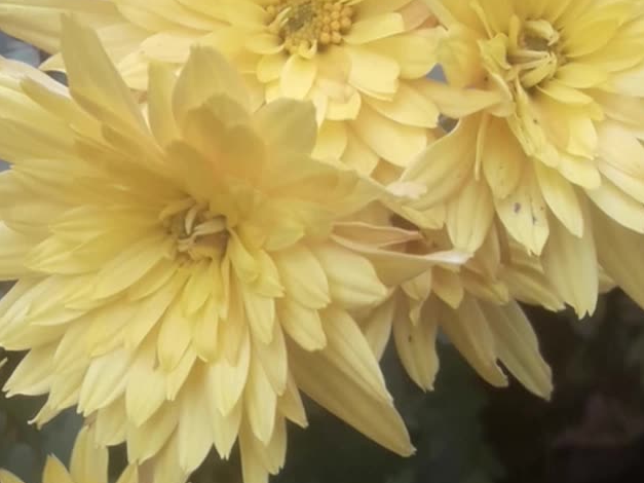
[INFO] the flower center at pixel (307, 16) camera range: 17.9 centimetres
